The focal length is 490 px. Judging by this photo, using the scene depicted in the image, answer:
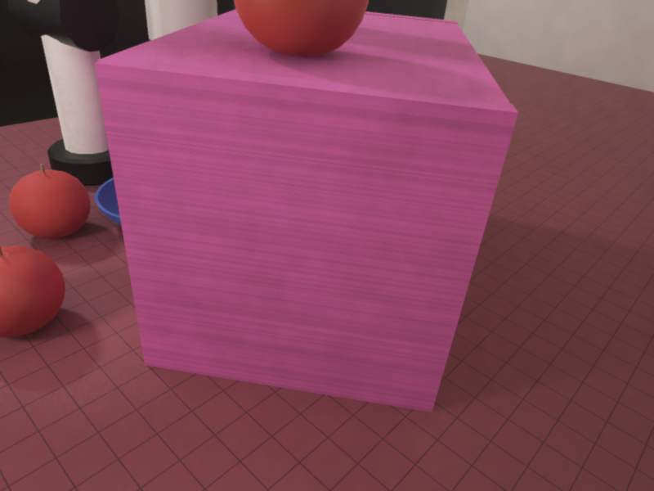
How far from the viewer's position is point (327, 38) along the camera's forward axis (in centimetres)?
28.2

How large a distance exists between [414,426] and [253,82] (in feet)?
0.813

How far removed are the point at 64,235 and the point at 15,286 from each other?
15.4 centimetres

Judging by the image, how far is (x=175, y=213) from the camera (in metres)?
0.294

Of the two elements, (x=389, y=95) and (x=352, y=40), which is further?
(x=352, y=40)

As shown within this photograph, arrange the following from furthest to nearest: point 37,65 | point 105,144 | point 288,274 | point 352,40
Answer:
point 37,65 → point 105,144 → point 352,40 → point 288,274

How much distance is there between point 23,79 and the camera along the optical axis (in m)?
0.832

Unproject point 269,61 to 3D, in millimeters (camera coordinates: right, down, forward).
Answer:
(-34, -109, 290)

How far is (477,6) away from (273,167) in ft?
5.158

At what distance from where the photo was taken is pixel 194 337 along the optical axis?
0.346 meters

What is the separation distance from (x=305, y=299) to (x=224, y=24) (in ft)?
0.774

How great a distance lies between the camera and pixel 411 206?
0.885ft

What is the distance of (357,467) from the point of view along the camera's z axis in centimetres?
31.0

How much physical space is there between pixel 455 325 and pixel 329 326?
0.267 ft

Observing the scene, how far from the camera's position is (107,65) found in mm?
252

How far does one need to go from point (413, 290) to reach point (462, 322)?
162 millimetres

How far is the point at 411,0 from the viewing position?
150.7 centimetres

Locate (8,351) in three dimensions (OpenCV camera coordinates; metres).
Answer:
(-0.240, 0.080, 0.368)

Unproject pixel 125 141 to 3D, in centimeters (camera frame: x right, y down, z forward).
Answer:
(-11.3, -5.8, 27.4)

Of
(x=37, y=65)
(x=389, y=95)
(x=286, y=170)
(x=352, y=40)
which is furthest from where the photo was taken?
(x=37, y=65)

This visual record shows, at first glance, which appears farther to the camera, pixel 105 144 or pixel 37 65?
pixel 37 65

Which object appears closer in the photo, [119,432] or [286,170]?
[286,170]

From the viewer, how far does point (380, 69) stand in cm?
29.5
